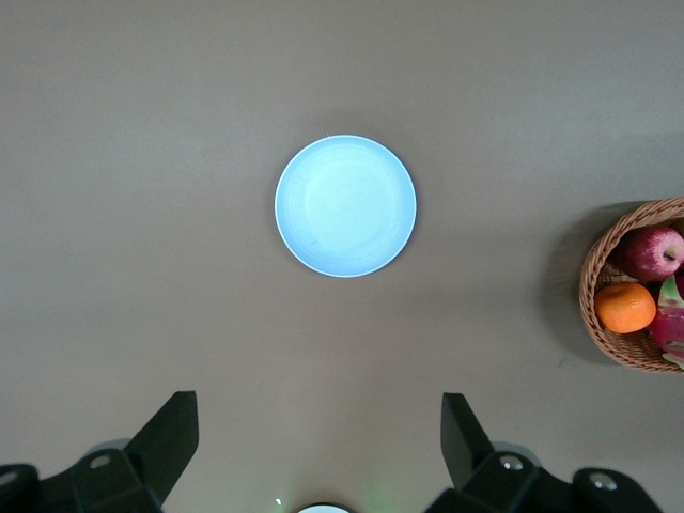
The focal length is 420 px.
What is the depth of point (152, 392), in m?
0.666
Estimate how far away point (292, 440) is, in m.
0.676
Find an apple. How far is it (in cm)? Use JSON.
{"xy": [649, 251], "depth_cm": 52.2}
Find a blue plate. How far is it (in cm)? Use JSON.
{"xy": [345, 192], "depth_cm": 59.7}
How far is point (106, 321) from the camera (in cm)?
64.6
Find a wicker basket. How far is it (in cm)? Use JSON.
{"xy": [633, 350], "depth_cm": 58.3}
